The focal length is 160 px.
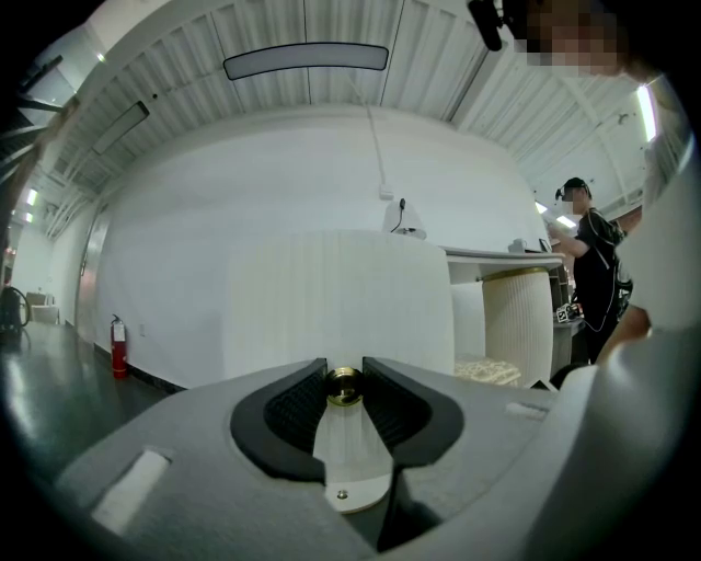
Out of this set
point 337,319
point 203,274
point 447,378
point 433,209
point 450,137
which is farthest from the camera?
point 450,137

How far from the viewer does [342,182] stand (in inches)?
38.85

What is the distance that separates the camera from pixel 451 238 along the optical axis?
96.2 centimetres

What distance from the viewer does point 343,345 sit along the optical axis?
123 mm

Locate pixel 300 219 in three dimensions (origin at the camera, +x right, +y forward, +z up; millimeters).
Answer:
(-275, 909, 339)

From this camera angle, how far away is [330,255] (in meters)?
0.133

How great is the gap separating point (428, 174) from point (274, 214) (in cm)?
114.2

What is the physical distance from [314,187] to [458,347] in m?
1.302

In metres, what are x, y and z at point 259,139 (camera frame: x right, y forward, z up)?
(-0.752, 1.050, 1.169)

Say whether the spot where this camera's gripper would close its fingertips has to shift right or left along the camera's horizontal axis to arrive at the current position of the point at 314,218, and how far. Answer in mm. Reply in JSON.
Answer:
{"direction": "left", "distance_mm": 201}

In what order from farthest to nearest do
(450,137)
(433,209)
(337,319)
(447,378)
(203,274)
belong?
(450,137), (433,209), (203,274), (337,319), (447,378)

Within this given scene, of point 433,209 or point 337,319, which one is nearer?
point 337,319

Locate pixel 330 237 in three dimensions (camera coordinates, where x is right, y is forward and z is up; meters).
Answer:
(-0.015, 0.136, 0.034)

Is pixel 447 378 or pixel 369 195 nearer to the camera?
pixel 447 378

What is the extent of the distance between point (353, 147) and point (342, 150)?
0.097 m

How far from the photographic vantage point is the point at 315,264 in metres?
0.132

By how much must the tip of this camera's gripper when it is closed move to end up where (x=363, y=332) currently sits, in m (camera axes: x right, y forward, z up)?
(0.004, 0.017, 0.010)

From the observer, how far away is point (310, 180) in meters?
0.975

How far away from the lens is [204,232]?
854mm

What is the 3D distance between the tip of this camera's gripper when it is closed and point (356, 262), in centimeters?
7.1

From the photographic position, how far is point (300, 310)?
12.6 centimetres

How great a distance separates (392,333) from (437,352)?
0.059m

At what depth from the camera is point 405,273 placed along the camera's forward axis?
0.463 ft

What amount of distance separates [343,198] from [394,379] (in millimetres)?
1036

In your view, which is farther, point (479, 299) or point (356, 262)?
point (479, 299)

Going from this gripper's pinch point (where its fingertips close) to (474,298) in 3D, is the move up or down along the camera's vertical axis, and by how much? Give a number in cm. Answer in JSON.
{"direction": "down", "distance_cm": 7.4}

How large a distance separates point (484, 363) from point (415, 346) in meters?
0.519
